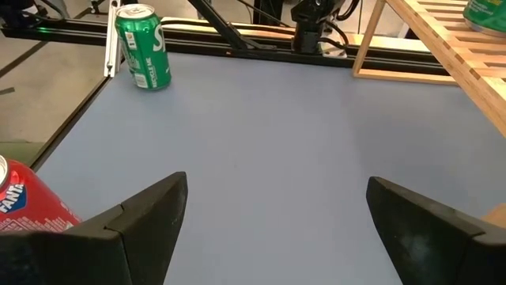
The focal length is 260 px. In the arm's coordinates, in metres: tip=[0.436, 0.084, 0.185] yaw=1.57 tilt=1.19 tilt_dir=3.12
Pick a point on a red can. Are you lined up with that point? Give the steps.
Red can: pixel (28, 207)
Spot straight below the gripper: below the image
Gap right in the image ≈ -0.171 m
Gap up in the image ≈ 0.035 m
Image right, in the arm's axes = (cos(yaw), sin(yaw)) = (cos(1.57), sin(1.57)) = (0.001, 1.000)
Image up, in the arm's axes = (-sin(yaw), cos(yaw)) = (-1.000, 0.001)
Move = gap right × image right + gap up × image up = -0.171 × (0.001, 1.000) + 0.035 × (-1.000, 0.001) = (-0.035, -0.171) m
Goal = tip + move = (0.436, 0.084) + (-0.035, -0.171) = (0.401, -0.087) m
Length of the move = √((-0.035)² + (-0.171)²) = 0.175 m
Lined up (within 0.02 m)? 0.175 ≥ 0.02, so no
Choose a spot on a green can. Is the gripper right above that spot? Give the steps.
Green can: pixel (143, 46)
Spot straight below the gripper: below the image
Gap right in the image ≈ -0.175 m
Gap up in the image ≈ 0.311 m
Image right, in the arm's axes = (cos(yaw), sin(yaw)) = (cos(1.57), sin(1.57)) = (0.001, 1.000)
Image up, in the arm's axes = (-sin(yaw), cos(yaw)) = (-1.000, 0.001)
Move = gap right × image right + gap up × image up = -0.175 × (0.001, 1.000) + 0.311 × (-1.000, 0.001) = (-0.311, -0.175) m
Goal = tip + move = (0.436, 0.084) + (-0.311, -0.175) = (0.125, -0.091) m
Length of the move = √((-0.311)² + (-0.175)²) = 0.357 m
Lined up (within 0.02 m)? 0.357 ≥ 0.02, so no
